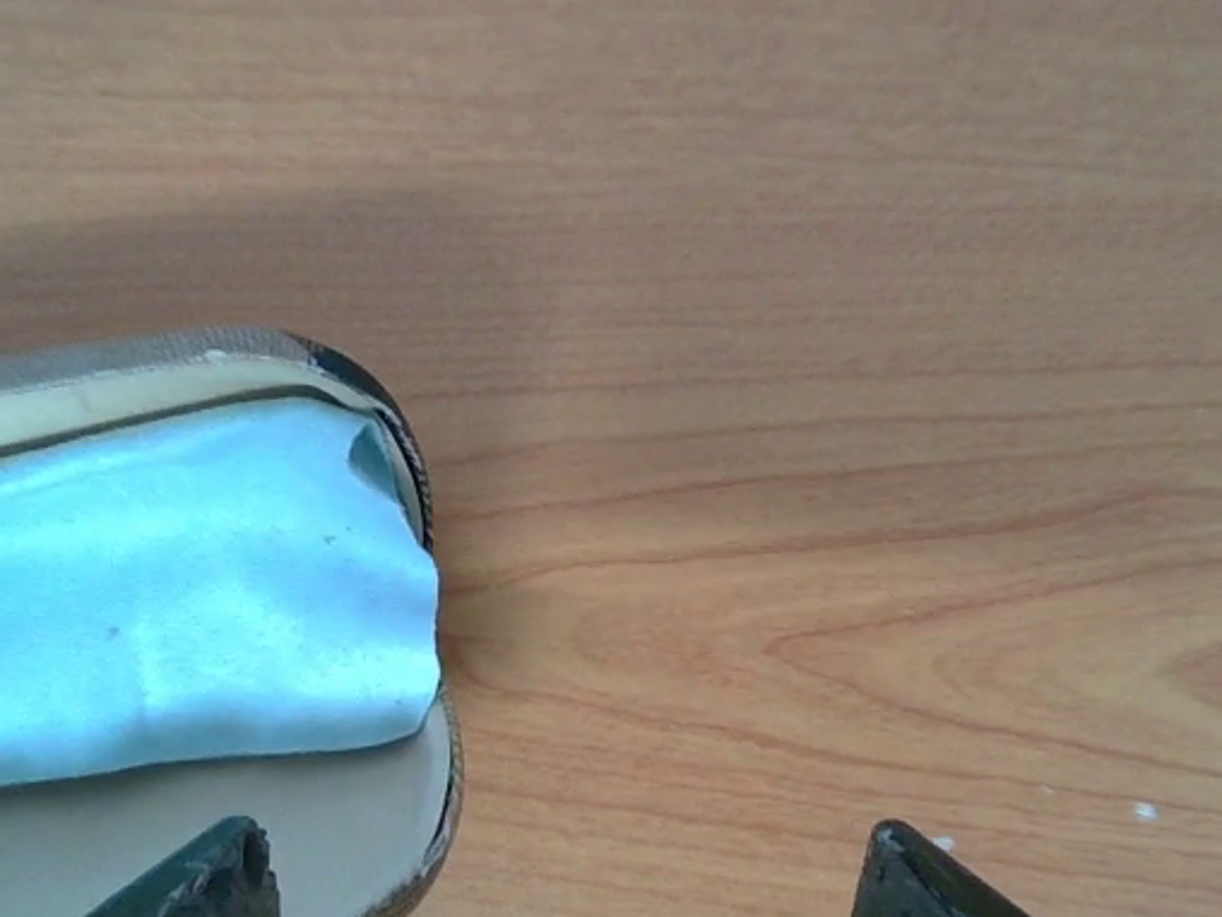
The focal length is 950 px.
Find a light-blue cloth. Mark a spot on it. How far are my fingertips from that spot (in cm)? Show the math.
Where the fingertips would meet: at (562, 855), depth ≈ 9.6 cm
Light-blue cloth: at (198, 586), depth ≈ 15.7 cm
Ahead = object depth - fingertip depth = 15.7 - 9.6 = 6.1 cm
Right of the fingertips ≈ -6.0 cm
Down from the fingertips ≈ -2.4 cm
Distance = √(ahead² + right² + down²) = √(6.1² + (-6.0)² + (-2.4)²) = 8.9 cm
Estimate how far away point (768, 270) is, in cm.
17.8
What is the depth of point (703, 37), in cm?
18.5
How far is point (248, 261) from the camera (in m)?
0.187
